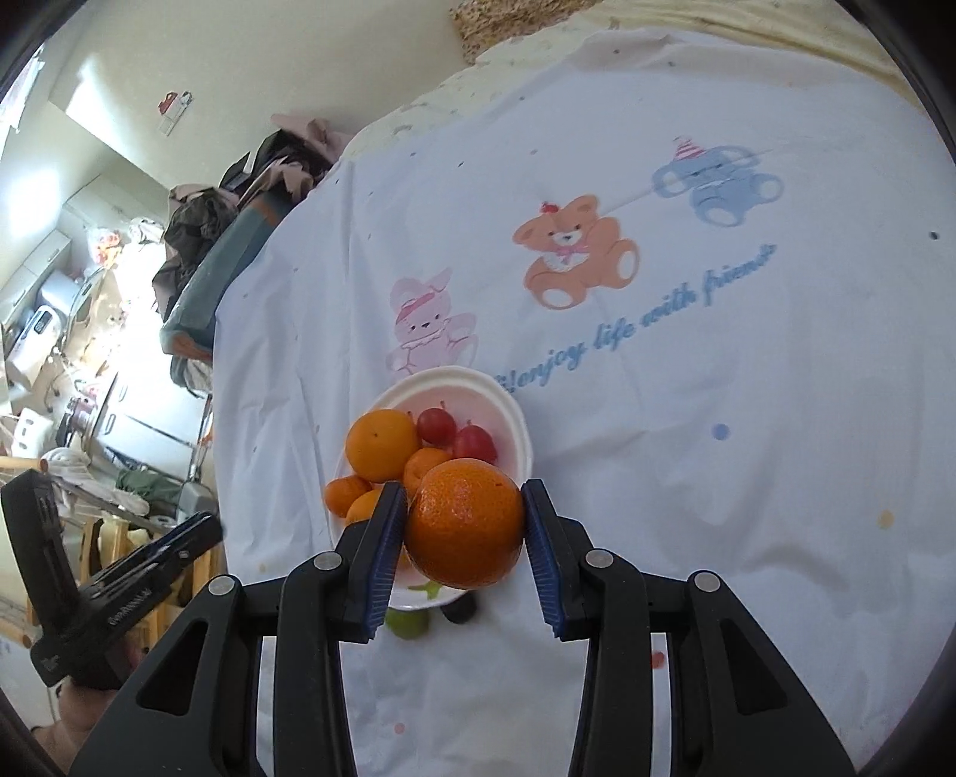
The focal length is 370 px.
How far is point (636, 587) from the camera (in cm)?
6.6
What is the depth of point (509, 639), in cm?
19.7
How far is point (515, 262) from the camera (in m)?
0.334
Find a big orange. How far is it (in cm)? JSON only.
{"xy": [466, 526], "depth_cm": 10.0}
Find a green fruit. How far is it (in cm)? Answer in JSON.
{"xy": [408, 623], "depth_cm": 22.7}
